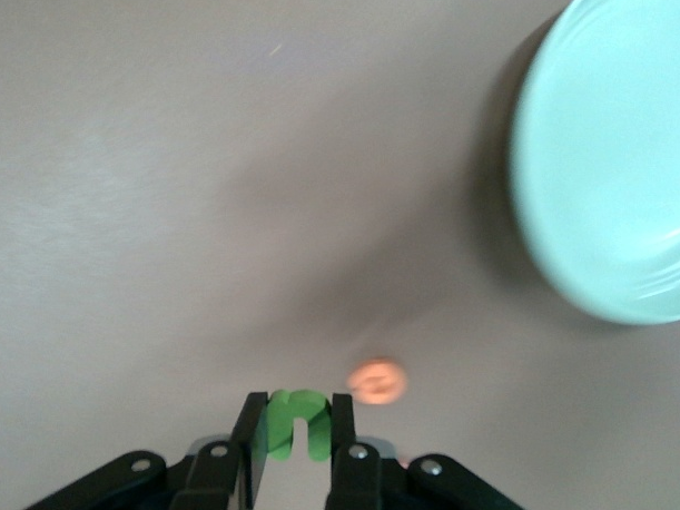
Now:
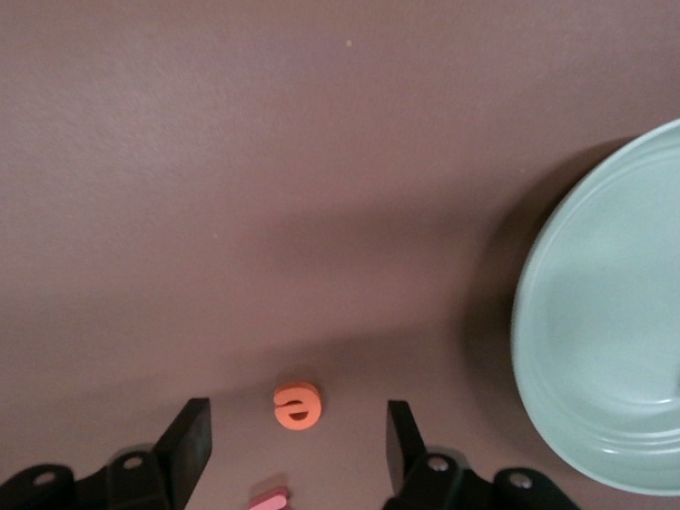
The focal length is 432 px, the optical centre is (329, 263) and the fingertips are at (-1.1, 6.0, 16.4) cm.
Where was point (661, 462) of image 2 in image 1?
out of view
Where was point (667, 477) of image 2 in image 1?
out of view
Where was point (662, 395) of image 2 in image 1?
[672, 227]
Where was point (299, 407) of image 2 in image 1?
[375, 382]
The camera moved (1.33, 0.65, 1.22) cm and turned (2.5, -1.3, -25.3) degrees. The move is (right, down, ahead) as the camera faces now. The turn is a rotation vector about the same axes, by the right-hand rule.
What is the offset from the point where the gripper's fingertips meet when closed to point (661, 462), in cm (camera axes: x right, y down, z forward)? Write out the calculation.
Match in image 1: out of view, so can't triangulate
Depth ≈ 23.9 cm
Right of the camera ≈ 18.6 cm
Down from the camera ≈ 11.1 cm
Offset = (right, down, depth) − fingertips = (18.6, 11.1, 23.9) − (-1.1, 6.0, 16.4) = (19.7, 5.1, 7.5) cm
Between the fingers? no
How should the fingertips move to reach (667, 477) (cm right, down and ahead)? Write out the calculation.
Match in image 1: out of view, so can't triangulate
Depth ≈ 23.6 cm
Right of the camera ≈ 18.6 cm
Down from the camera ≈ 11.8 cm
Offset = (right, down, depth) − fingertips = (18.6, 11.8, 23.6) − (-1.1, 6.0, 16.4) = (19.7, 5.8, 7.2) cm
Between the fingers? no
